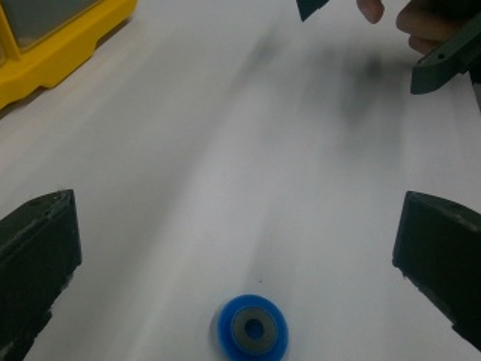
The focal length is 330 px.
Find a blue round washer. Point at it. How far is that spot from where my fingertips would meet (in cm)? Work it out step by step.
Where the fingertips would meet: at (235, 202), depth ≈ 11.4 cm
Blue round washer: at (253, 334), depth ≈ 13.4 cm
Forward = object depth - fingertip depth = 13.4 - 11.4 = 2.0 cm
Right of the fingertips ≈ 0.9 cm
Down from the fingertips ≈ 5.6 cm
Distance = sqrt(forward^2 + right^2 + down^2) = sqrt(2.0^2 + 0.9^2 + 5.6^2) = 6.0 cm
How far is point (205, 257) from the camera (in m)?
0.161
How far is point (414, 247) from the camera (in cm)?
7.3
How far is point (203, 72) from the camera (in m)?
0.259
